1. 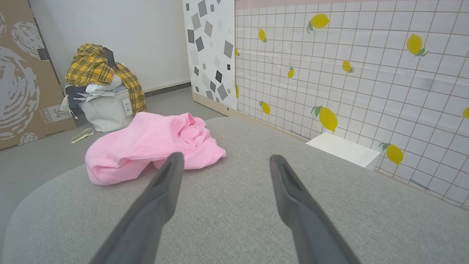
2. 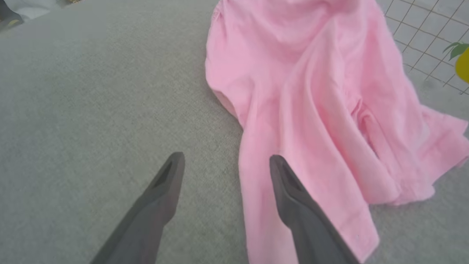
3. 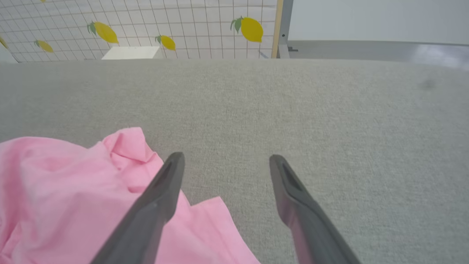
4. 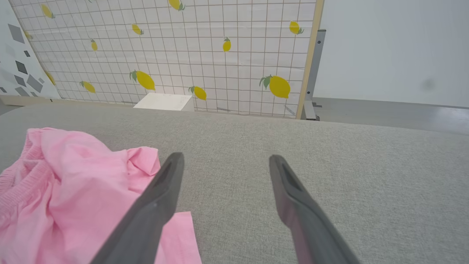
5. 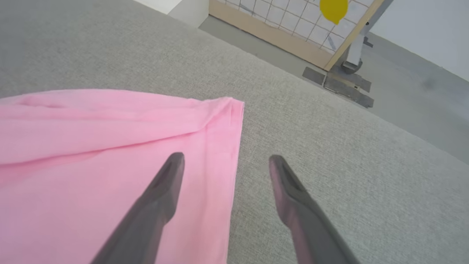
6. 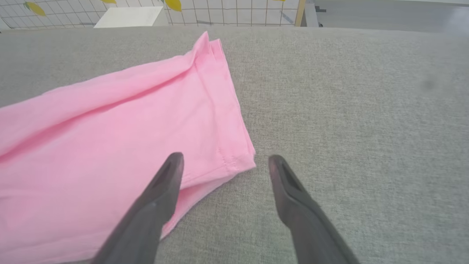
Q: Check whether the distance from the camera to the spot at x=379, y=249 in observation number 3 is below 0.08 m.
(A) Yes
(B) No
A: (B)
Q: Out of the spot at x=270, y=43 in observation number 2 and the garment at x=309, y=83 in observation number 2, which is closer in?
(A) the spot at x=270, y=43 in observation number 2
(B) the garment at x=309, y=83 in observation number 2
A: (B)
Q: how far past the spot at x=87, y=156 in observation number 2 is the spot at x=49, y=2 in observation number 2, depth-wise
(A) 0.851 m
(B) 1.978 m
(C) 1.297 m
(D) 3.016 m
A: (A)
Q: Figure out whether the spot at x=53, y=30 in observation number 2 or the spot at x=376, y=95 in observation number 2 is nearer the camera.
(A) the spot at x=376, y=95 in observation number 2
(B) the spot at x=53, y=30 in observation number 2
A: (A)
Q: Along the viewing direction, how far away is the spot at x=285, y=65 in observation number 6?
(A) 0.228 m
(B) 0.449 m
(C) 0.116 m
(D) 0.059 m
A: (A)
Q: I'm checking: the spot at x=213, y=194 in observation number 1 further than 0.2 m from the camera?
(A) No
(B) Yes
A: (B)
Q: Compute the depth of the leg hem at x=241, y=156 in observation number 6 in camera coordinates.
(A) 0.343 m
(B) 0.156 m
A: (B)
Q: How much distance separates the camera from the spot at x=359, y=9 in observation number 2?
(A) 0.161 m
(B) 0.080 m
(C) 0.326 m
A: (A)
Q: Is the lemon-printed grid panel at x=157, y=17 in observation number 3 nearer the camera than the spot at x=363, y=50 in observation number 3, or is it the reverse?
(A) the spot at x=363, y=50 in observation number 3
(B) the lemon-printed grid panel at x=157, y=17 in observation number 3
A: (B)
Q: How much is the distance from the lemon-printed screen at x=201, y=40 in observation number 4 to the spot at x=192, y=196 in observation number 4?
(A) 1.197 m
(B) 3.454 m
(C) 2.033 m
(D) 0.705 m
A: (D)
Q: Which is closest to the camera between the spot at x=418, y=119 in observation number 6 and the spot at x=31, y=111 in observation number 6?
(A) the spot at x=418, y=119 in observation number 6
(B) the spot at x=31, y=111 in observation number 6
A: (B)
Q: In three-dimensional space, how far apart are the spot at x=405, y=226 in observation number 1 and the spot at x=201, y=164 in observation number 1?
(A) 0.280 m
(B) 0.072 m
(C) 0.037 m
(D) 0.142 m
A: (A)
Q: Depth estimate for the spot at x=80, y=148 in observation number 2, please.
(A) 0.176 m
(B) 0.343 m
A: (A)
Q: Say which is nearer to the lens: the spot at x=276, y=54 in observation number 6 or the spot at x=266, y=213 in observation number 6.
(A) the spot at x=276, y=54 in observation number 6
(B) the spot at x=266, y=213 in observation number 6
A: (B)
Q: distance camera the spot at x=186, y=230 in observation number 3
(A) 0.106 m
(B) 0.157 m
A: (B)
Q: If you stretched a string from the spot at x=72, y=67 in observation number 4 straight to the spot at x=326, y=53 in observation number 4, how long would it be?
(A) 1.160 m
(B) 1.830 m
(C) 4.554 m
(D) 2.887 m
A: (A)
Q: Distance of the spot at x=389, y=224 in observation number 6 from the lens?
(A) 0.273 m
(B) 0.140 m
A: (B)
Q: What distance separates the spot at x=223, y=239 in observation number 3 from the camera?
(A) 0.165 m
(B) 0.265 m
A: (A)
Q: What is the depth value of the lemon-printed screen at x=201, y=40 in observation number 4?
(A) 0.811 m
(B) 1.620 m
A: (A)
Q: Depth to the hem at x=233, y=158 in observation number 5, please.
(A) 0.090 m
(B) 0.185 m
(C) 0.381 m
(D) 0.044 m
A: (B)
